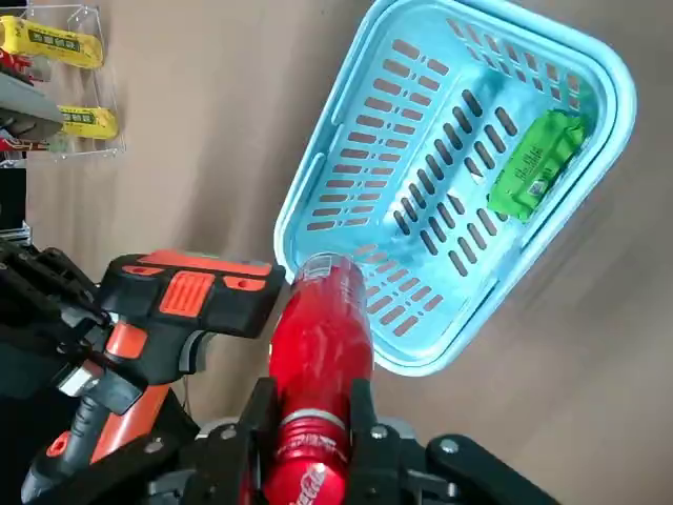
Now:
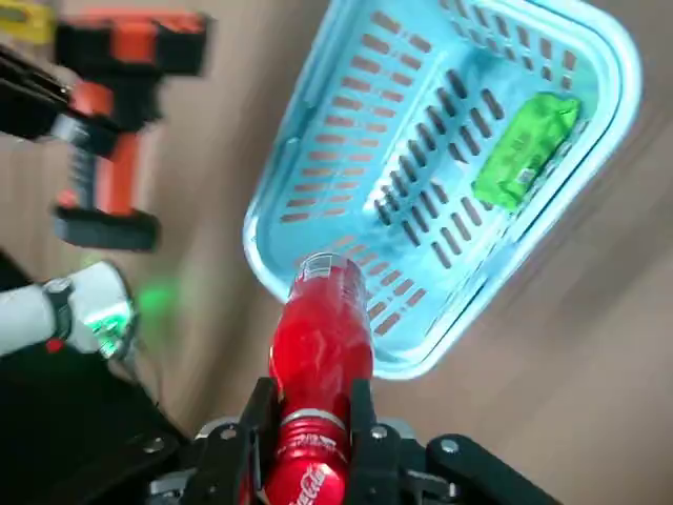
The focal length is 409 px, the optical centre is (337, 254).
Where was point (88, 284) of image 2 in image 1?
hidden
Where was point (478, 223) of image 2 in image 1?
[493, 233]
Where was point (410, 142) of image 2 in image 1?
[428, 157]
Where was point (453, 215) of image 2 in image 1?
[469, 225]
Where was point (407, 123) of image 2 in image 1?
[425, 139]
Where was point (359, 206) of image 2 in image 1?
[380, 217]
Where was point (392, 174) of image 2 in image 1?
[411, 186]
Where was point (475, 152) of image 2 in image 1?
[490, 165]
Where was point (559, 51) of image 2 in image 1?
[563, 73]
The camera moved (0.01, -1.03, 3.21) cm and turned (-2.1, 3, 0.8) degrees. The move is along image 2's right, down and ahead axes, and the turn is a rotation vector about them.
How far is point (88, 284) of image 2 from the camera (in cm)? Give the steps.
Match in image 1: hidden, so can't triangulate
Depth by eye ~ 83.0 cm
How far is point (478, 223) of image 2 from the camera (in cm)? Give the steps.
Match in image 1: (493, 233)
Lens distortion: small
With the camera's turn undone = (493, 233) rotated by (2.1, -3, -0.8) degrees = (469, 216)
Disparity in x = 469 - 478 = -9 px, too small to triangulate
Depth by eye ~ 47.3 cm
